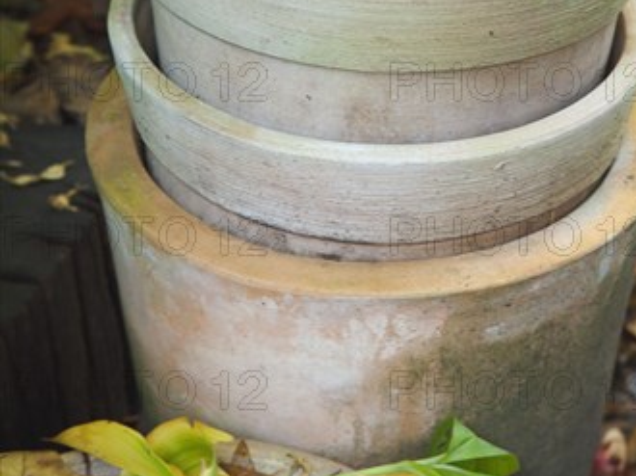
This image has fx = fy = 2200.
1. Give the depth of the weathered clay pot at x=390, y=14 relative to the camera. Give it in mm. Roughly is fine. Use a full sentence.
The depth of the weathered clay pot at x=390, y=14 is 972 mm.
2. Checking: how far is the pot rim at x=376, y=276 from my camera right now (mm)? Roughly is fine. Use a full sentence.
Seen from the camera, the pot rim at x=376, y=276 lies at a depth of 1023 mm.
